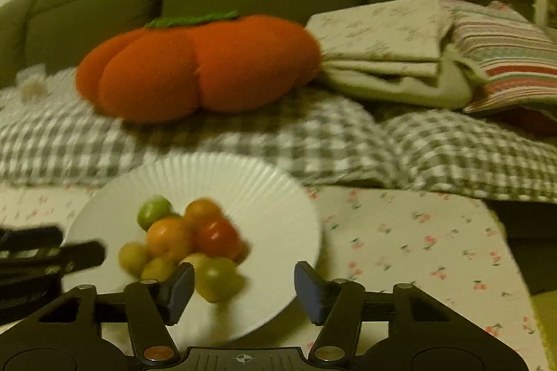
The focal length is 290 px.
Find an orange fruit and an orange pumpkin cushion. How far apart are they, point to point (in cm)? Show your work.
Orange fruit: pixel (169, 239), depth ≈ 21.8 cm
Orange pumpkin cushion: pixel (232, 66), depth ≈ 28.6 cm
Offset in the image plane ≈ 17.6 cm
Depth offset = 28.6 - 21.8 = 6.8 cm
Total distance = √(offset in the image plane² + depth offset²) = √(17.6² + 6.8²) = 18.9 cm
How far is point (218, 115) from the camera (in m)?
0.354
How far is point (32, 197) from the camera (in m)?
0.329
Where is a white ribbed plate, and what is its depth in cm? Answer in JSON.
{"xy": [271, 211], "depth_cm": 25.5}
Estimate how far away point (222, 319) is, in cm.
17.4
